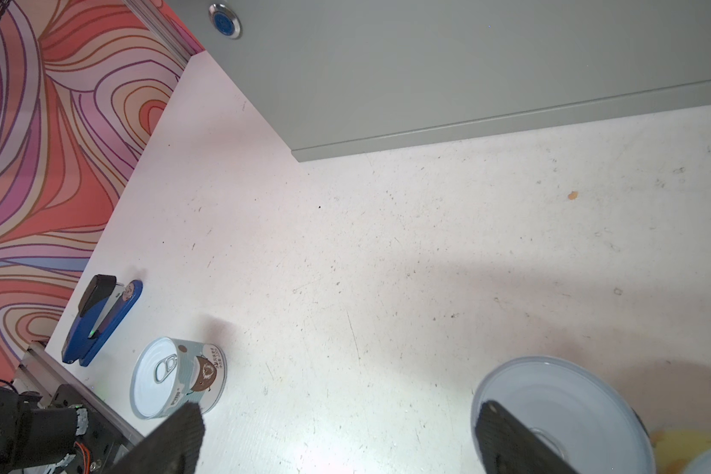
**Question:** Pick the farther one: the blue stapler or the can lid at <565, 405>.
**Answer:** The blue stapler.

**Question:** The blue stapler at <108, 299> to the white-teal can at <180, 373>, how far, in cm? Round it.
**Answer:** 26 centimetres.

